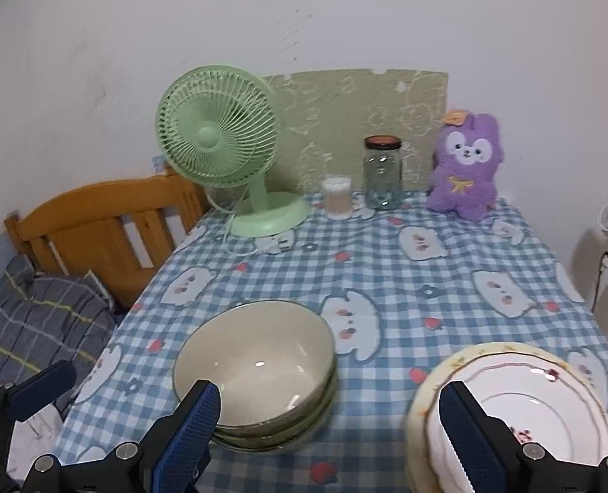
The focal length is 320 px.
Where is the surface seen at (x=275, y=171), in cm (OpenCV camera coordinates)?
(-6.7, -17.5, 72.5)

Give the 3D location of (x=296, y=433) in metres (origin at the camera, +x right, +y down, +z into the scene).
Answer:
(-0.007, 0.126, 0.191)

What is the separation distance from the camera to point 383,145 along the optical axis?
1.835ft

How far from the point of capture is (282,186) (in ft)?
2.434

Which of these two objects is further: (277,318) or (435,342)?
(435,342)

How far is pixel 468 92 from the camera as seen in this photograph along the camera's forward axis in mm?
551

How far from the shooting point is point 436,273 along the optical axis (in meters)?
0.442

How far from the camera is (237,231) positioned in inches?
24.36

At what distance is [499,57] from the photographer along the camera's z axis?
48.9 centimetres

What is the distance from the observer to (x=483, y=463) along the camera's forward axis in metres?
0.062

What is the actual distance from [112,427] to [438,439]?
346mm

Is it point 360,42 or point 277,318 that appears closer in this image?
point 277,318

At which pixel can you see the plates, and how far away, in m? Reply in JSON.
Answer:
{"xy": [549, 420], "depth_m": 0.194}

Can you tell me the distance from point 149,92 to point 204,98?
346 millimetres

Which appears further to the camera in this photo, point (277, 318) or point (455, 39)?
point (455, 39)

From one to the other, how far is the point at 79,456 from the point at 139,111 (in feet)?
2.390

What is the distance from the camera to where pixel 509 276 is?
0.416 m

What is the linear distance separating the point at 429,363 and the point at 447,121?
19.00 inches
